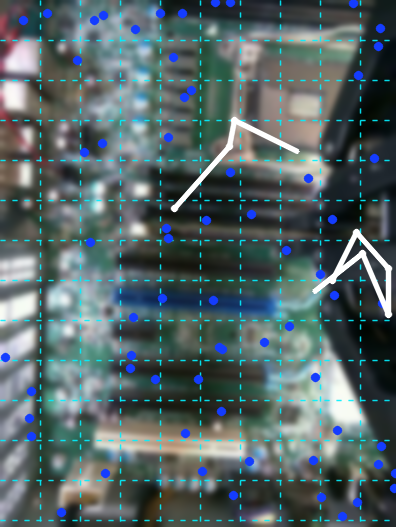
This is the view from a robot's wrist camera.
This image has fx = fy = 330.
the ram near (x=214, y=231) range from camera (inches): 7.1
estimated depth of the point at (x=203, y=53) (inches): 7.1
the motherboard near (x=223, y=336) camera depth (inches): 7.6
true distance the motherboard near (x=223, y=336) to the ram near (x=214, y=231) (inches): 2.5
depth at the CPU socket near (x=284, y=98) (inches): 7.2
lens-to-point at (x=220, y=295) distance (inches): 7.4
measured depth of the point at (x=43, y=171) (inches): 7.2
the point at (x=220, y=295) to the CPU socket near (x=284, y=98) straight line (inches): 4.6
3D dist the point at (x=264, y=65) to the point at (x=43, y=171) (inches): 5.5
